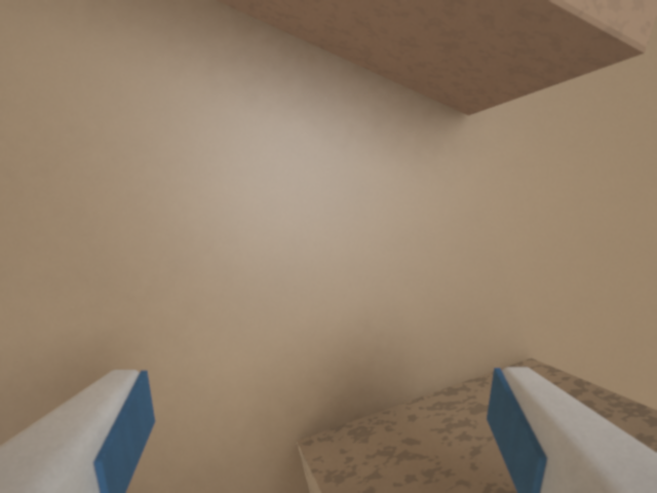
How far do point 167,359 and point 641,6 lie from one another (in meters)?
0.142

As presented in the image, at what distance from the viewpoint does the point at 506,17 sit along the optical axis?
10.9 centimetres

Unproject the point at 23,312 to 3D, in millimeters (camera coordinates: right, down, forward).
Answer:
(-82, 18, 141)

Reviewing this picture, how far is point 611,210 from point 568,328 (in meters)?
0.045

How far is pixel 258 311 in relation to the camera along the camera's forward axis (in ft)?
0.516

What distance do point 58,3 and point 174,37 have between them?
3.0cm

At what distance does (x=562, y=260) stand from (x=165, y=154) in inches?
5.35

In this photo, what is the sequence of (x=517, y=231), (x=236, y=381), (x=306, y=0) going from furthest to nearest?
(x=517, y=231), (x=236, y=381), (x=306, y=0)

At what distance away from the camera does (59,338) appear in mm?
143

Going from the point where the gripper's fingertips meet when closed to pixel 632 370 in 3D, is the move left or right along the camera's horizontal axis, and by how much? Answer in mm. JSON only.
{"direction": "right", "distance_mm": 114}

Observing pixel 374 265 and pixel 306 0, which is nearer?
pixel 306 0

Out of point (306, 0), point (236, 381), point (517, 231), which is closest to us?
point (306, 0)

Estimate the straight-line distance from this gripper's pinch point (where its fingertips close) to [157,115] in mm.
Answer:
89

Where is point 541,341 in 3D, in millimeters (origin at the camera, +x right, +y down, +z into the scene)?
(74, 33, 183)

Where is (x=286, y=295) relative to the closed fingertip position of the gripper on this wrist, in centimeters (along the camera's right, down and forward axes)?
(-1.1, -1.8, 4.4)

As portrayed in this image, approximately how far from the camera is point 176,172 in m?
0.149

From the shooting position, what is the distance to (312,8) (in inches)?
5.25

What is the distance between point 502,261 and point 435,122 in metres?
0.052

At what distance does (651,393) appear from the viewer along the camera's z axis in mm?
197

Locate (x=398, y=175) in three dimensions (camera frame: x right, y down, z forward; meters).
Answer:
(0.022, -0.023, 0.166)

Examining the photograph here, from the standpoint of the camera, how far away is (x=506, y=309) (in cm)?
17.9

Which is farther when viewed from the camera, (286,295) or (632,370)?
(632,370)

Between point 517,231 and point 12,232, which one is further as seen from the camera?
point 517,231

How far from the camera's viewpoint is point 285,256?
0.158 metres

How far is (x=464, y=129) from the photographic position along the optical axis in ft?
0.561
